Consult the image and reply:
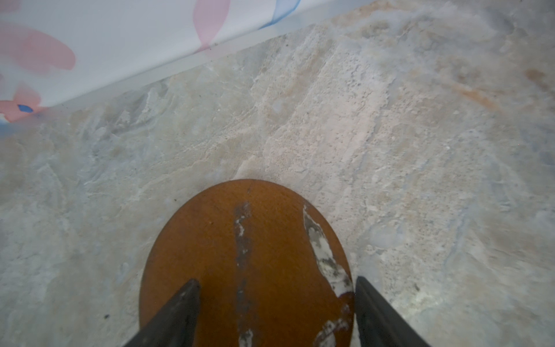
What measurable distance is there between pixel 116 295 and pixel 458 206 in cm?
19.9

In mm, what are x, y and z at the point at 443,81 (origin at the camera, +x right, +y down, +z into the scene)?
(115, -60, 132)

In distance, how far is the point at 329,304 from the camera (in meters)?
0.082

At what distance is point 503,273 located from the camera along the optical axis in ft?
0.331

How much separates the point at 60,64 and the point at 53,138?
5.4cm

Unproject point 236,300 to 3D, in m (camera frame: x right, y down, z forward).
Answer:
(-0.016, 0.050, 0.084)

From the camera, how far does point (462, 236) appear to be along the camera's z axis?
0.350 ft

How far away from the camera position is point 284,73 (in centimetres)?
14.2

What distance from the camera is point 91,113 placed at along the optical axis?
144 mm

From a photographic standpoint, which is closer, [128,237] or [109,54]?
[128,237]

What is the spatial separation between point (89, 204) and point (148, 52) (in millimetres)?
117

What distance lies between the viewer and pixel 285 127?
13.1 centimetres

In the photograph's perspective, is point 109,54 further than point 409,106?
Yes

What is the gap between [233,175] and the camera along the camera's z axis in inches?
4.87

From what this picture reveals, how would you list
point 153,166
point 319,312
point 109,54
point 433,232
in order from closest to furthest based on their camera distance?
point 319,312
point 433,232
point 153,166
point 109,54

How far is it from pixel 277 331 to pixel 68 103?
0.207 meters

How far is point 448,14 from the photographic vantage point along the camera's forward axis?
146 mm

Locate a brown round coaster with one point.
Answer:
(225, 234)
